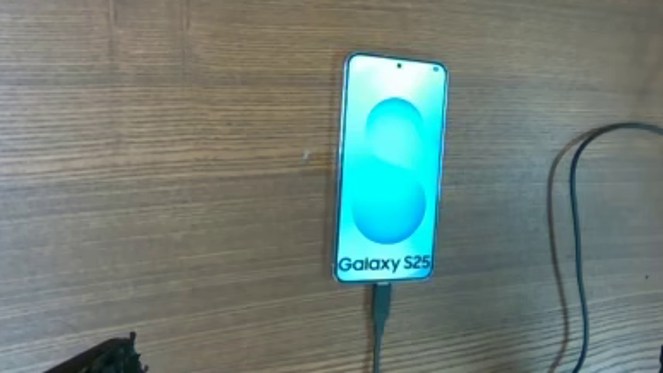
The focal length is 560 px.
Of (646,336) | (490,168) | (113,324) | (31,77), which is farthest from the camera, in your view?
(646,336)

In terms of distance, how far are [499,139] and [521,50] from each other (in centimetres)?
6.6

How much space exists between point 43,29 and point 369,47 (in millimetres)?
177

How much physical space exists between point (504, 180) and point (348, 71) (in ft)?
0.464

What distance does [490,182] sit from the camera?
389mm

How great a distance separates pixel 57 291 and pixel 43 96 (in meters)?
0.104

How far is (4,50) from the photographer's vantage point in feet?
0.993

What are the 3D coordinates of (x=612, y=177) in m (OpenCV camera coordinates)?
(0.226, -0.007, 0.421)

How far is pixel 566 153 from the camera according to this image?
1.330 feet

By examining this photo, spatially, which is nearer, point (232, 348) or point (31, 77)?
point (31, 77)

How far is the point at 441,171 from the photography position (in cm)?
37.7

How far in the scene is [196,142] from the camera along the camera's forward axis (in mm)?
332

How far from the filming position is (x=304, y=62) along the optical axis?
0.344m

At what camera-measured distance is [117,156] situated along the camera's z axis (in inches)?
12.69

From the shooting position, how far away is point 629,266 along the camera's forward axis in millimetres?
436

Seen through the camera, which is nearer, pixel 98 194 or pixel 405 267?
pixel 98 194

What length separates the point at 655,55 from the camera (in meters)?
0.419

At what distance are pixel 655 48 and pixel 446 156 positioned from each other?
0.211 meters

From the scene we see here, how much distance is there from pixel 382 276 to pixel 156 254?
0.450ft

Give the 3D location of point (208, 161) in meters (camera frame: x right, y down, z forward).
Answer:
(-0.070, -0.015, 0.335)

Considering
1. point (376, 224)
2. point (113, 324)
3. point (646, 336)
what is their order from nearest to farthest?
1. point (113, 324)
2. point (376, 224)
3. point (646, 336)

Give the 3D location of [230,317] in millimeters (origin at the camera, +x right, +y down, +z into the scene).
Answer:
(-60, 79, 349)

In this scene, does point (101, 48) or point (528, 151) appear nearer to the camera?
point (101, 48)
